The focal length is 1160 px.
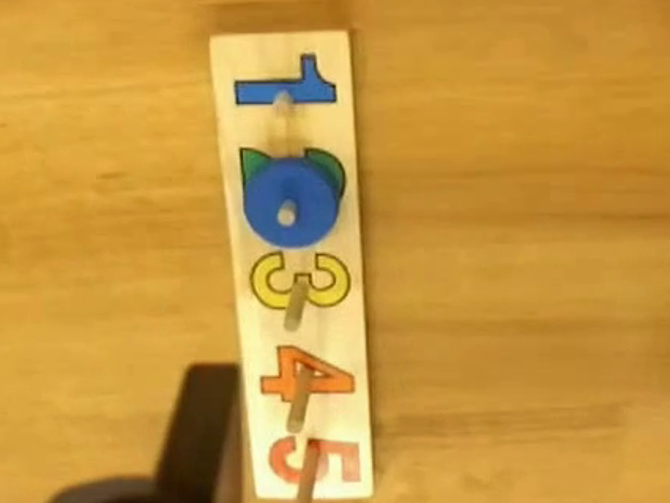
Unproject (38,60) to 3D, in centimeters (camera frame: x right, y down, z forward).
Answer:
(-11.9, -7.7, 46.8)

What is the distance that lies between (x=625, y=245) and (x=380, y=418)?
13.5 centimetres

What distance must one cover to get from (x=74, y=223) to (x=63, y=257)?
0.058 ft

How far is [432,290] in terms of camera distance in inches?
19.50

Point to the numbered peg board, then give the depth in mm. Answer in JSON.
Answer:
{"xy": [331, 328], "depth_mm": 502}

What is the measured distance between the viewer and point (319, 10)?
0.45 metres

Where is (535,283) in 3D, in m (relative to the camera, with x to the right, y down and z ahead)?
(0.085, 0.013, 0.490)

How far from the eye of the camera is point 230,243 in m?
0.49

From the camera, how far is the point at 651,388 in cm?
50.8

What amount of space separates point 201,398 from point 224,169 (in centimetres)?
33.6

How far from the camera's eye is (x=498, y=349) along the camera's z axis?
506 millimetres

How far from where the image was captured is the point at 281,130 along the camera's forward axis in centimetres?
46.5

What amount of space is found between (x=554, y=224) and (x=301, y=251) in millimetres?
106

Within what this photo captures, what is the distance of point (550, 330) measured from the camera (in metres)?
0.50

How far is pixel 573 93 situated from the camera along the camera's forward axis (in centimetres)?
45.5
